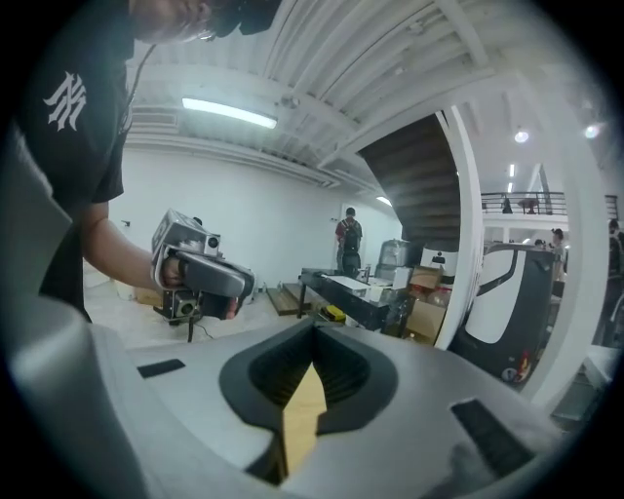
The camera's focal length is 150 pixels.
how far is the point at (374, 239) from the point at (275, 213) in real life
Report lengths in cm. 304.8
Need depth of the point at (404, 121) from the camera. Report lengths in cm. 118.2
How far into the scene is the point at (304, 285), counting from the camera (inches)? 60.9
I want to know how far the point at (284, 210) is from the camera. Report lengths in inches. 118.6
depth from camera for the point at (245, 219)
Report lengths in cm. 267.3
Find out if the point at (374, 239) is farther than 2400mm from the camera Yes
